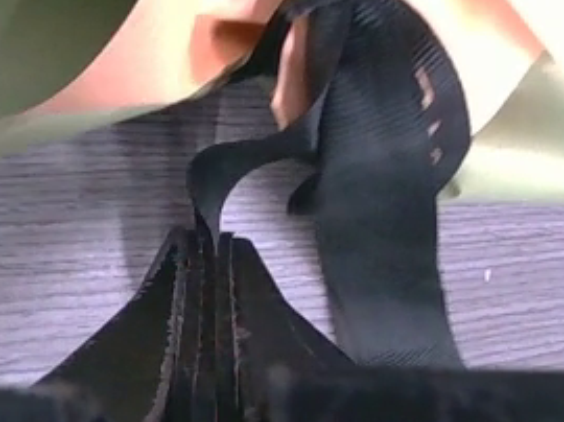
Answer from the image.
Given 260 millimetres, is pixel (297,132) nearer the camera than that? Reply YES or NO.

YES

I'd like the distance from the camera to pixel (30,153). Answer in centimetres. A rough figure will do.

15 centimetres

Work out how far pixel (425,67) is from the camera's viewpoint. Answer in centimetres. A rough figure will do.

14 centimetres

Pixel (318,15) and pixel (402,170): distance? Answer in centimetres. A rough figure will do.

5 centimetres

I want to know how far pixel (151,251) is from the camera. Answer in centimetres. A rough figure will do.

17 centimetres

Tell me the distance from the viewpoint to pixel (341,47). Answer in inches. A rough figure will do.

5 inches

